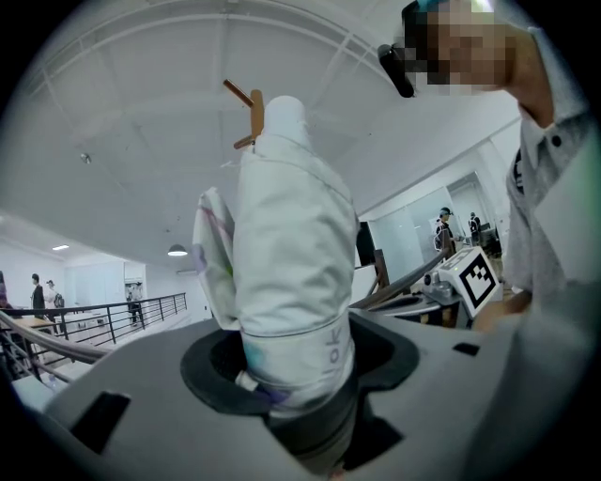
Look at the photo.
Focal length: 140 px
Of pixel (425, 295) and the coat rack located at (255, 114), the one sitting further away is the coat rack located at (255, 114).
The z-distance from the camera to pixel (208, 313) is 19.3 ft.
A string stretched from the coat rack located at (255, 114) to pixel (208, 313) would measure 27.1 ft.
